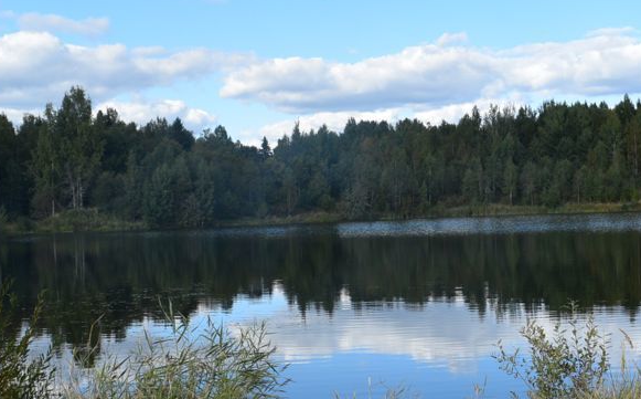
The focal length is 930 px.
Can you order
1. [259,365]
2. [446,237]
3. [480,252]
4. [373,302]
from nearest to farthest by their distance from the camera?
[259,365] < [373,302] < [480,252] < [446,237]

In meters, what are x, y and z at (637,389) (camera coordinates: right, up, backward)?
(3.58, -2.15, -10.18)

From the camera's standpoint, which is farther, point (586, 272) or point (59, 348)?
point (586, 272)

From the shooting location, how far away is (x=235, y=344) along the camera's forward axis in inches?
465

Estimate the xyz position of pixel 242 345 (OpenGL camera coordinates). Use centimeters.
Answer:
(-94, -179, -1162)

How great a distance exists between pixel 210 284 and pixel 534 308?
53.0ft

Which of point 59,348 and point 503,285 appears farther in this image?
point 503,285

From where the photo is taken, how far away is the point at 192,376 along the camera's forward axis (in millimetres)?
10264

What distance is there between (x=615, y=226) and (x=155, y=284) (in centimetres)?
4191

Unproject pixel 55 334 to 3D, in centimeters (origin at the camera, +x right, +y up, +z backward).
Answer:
(-705, -363, -2601)

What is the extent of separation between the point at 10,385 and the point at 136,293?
83.4 feet

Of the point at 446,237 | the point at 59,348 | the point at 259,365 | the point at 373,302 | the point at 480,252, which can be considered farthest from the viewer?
the point at 446,237

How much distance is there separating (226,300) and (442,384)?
673 inches

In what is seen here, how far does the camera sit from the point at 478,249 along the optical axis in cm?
5089

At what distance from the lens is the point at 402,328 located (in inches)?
932

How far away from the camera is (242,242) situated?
69.0m

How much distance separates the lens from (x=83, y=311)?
1195 inches

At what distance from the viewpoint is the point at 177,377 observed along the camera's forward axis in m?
10.3

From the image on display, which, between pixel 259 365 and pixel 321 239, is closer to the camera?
pixel 259 365

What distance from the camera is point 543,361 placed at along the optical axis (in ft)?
39.2

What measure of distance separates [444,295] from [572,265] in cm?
1021

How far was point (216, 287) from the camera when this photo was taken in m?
36.8

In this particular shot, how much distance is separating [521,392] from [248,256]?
39.4m
